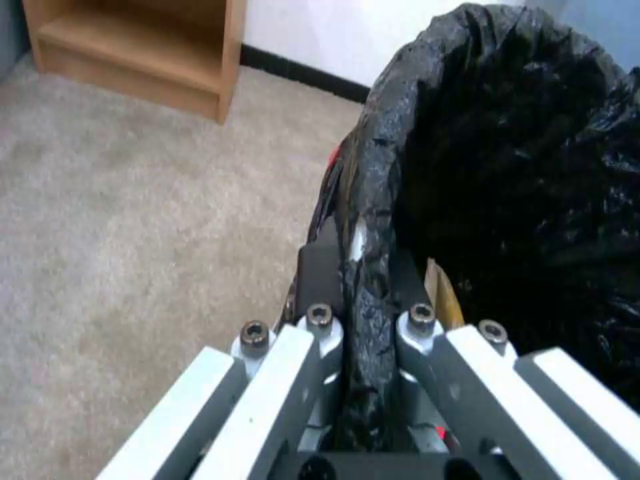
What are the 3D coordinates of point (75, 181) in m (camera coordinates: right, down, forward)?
(-0.413, -0.073, 0.548)

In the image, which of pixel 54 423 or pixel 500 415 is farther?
pixel 54 423

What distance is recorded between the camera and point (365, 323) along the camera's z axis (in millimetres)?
88

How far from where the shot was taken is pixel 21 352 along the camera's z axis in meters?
0.373

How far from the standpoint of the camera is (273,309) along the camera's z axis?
516mm

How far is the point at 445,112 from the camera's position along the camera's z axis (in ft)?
0.556

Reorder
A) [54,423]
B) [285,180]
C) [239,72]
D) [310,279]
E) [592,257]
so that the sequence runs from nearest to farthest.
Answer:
[310,279]
[592,257]
[54,423]
[285,180]
[239,72]

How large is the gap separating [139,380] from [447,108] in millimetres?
405

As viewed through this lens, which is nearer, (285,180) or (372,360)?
(372,360)

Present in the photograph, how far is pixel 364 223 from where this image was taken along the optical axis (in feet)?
0.331

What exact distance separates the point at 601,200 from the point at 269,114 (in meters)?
0.785

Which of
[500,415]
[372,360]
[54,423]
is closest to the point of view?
[500,415]

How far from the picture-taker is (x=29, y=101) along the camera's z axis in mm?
631

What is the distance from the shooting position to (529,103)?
18.0cm

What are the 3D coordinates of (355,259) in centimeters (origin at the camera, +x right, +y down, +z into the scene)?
(1.1, 0.5, 9.7)

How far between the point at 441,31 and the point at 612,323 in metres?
0.192

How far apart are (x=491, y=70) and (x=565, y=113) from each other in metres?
0.059

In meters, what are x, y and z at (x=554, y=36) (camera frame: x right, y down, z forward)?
(0.115, -0.074, 0.158)

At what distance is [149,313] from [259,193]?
11.52 inches

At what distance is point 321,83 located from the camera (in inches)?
41.93

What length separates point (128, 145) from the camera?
644 millimetres

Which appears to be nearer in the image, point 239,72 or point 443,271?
point 443,271

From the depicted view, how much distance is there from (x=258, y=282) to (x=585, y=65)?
1.500 feet
